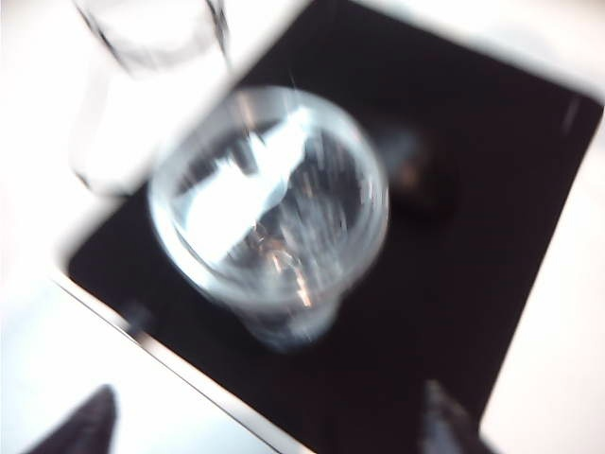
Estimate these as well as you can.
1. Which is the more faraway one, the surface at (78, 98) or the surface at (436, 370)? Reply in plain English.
The surface at (78, 98), I'd say.
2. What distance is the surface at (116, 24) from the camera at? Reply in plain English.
38 centimeters from the camera.
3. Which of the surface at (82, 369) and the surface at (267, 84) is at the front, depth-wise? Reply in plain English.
Closer: the surface at (82, 369)
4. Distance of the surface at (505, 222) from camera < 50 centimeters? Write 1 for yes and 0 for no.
1
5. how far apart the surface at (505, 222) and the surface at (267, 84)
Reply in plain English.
I'd say 21 centimeters.
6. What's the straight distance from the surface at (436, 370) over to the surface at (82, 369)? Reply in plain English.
I'd say 20 centimeters.
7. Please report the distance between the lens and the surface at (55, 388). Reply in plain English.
23 centimeters from the camera.
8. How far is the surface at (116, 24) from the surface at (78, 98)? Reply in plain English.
~8 centimeters
